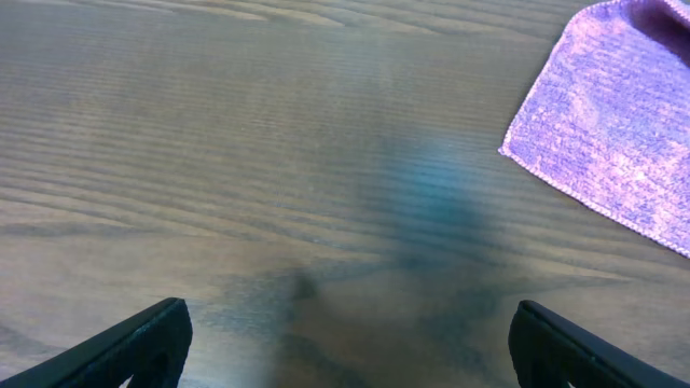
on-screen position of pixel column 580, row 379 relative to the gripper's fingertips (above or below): Below.
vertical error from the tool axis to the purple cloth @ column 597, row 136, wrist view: Up 0.4in.
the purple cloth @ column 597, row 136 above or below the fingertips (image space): Above.
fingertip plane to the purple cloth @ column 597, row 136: 5.6in.
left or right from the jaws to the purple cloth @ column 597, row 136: Right.
